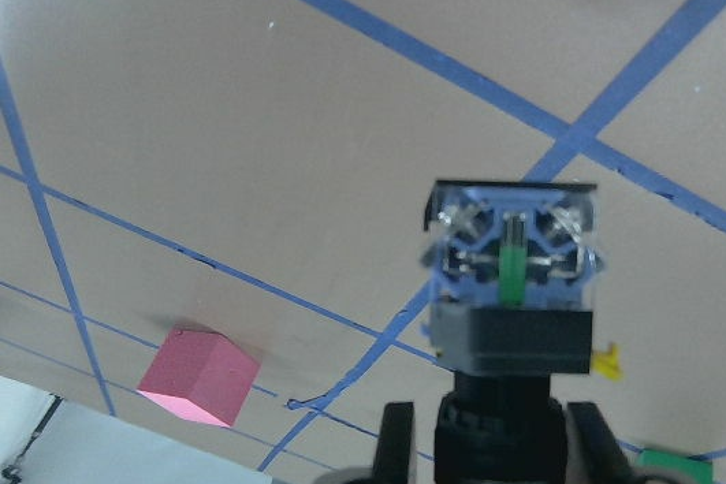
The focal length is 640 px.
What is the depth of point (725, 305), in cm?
29.5
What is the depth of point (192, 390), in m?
0.485
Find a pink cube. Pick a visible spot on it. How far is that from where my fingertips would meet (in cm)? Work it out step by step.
Where the fingertips would meet: pixel (494, 420), depth ≈ 15.9 cm
Pink cube: pixel (198, 378), depth ≈ 49.0 cm
Forward = object depth − fingertip depth = 49.0 − 15.9 = 33.1 cm
Right of the fingertips ≈ -20.3 cm
Down from the fingertips ≈ 4.8 cm
Total distance = √(forward² + right² + down²) = √(33.1² + (-20.3)² + 4.8²) = 39.1 cm
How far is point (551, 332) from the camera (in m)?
0.126
